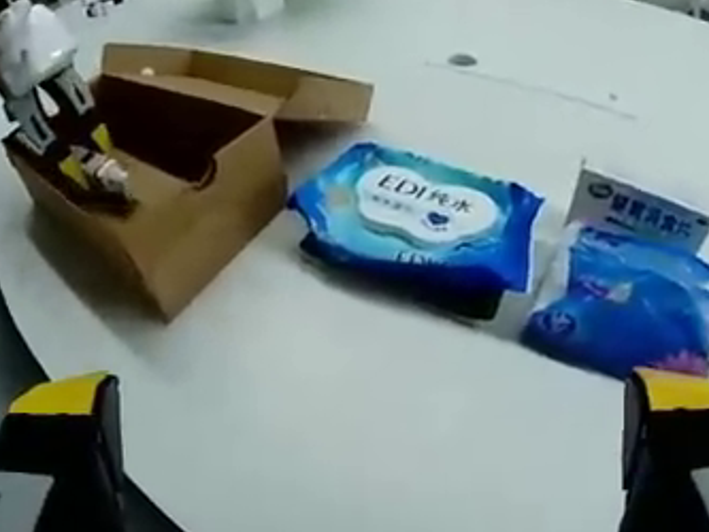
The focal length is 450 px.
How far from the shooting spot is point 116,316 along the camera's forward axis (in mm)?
327

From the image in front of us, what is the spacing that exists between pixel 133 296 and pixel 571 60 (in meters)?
0.623

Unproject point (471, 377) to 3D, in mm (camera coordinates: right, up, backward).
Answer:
(73, -73, -275)

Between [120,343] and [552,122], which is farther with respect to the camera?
[552,122]

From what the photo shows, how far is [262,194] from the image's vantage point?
1.173ft

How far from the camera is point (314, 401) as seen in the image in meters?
0.276

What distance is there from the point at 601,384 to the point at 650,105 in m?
0.404

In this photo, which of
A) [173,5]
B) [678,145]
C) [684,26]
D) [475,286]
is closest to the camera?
[475,286]

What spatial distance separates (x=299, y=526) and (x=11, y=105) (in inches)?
15.79

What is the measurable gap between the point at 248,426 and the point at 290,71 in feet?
1.294

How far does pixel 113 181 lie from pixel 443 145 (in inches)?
13.02

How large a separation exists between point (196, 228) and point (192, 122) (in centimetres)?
14.1

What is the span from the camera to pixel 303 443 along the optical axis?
0.846ft

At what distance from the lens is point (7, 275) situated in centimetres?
36.1

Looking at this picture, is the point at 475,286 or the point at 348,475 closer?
the point at 348,475

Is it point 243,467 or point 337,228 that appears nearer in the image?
point 243,467

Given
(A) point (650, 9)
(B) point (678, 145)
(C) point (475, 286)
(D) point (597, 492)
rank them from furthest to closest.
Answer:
(A) point (650, 9) → (B) point (678, 145) → (C) point (475, 286) → (D) point (597, 492)

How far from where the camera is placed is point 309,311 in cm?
32.1

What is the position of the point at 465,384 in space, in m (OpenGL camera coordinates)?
(0.069, -0.077, -0.273)

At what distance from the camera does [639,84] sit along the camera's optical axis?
0.491 meters

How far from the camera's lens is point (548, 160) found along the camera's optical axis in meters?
0.404

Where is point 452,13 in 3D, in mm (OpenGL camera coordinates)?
(174, 441, -690)

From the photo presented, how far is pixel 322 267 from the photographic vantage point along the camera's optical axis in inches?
13.65
